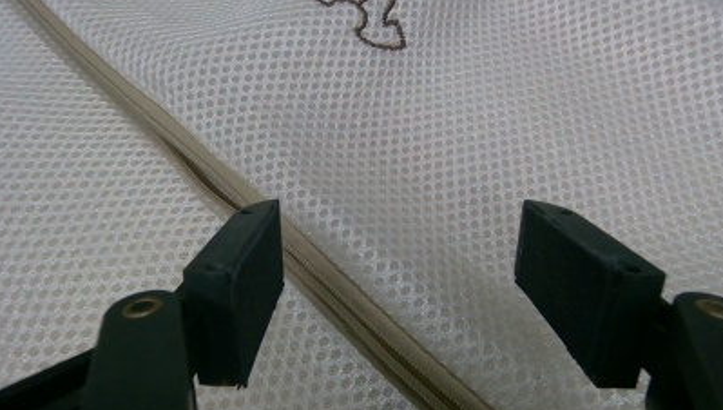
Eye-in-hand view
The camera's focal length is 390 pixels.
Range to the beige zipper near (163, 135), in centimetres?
It's roughly 14.9 centimetres from the lens.
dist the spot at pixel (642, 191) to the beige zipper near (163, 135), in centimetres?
Somewhere around 18.0 centimetres.
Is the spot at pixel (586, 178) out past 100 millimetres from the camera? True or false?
True
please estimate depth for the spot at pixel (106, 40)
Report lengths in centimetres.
16.6 centimetres, roughly.
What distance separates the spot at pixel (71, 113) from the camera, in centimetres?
About 16.1 centimetres from the camera.
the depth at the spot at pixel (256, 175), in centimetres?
Roughly 13.9 centimetres.
